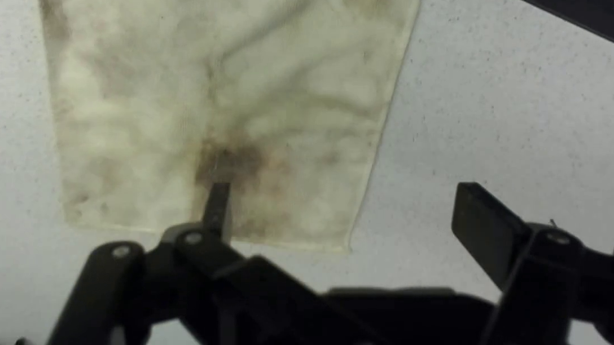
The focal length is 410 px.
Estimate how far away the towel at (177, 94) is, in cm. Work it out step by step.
Real size: about 29.7 cm
Endpoints: (50, 94), (392, 94)
Apparent size = 392 - 50 = 342 px
Depth = focal length * real size / apparent size = 410 * 29.7 / 342 = 35.6 cm
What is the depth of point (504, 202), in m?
0.393
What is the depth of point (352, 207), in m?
0.404
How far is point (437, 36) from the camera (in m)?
0.324
